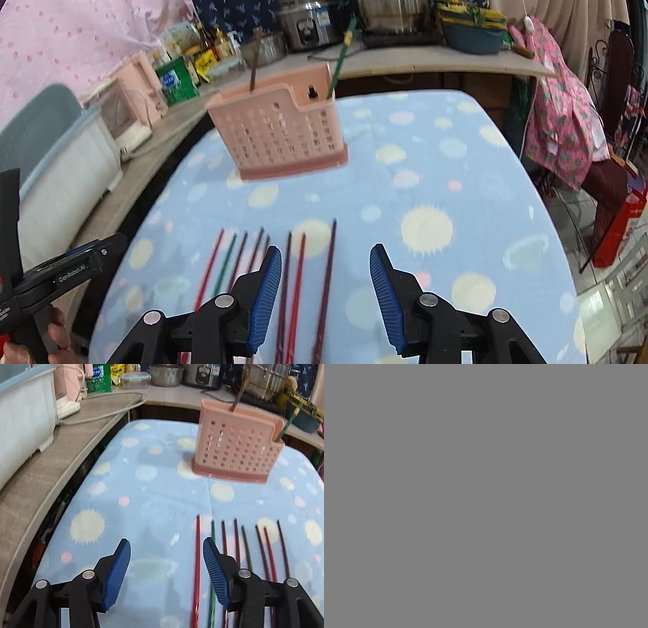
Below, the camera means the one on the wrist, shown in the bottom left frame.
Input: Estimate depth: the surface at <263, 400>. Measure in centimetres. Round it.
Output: 66 centimetres.
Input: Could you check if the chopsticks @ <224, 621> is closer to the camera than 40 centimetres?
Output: Yes.
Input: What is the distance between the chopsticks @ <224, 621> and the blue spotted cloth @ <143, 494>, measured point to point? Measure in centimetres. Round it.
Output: 25 centimetres.
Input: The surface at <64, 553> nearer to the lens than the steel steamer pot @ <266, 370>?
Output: Yes.
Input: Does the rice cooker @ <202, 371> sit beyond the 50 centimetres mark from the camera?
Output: Yes.
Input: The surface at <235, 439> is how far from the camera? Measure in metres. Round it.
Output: 0.28 metres.
